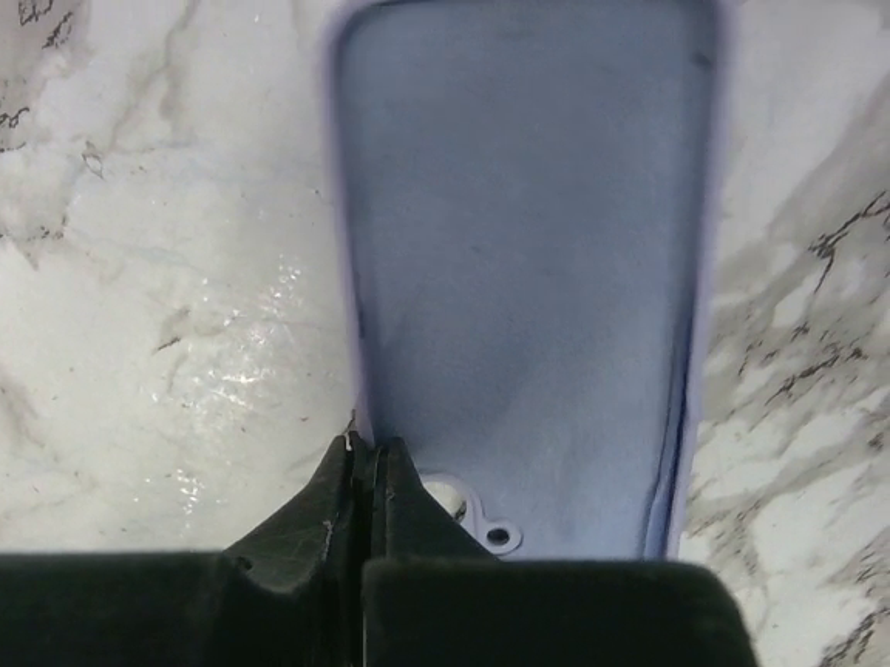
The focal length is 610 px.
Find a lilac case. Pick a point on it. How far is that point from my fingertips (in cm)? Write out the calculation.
Where the fingertips would meet: at (376, 454), depth ~ 14.9 cm
Lilac case: at (527, 142), depth ~ 12.4 cm
Ahead = object depth - fingertip depth = 12.4 - 14.9 = -2.5 cm
Right of the fingertips ~ 3.2 cm
Down from the fingertips ~ -6.7 cm
Total distance = sqrt(ahead**2 + right**2 + down**2) = sqrt((-2.5)**2 + 3.2**2 + (-6.7)**2) = 7.8 cm
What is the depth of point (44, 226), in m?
0.139
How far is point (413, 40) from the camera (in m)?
0.118
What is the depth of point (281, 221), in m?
0.136
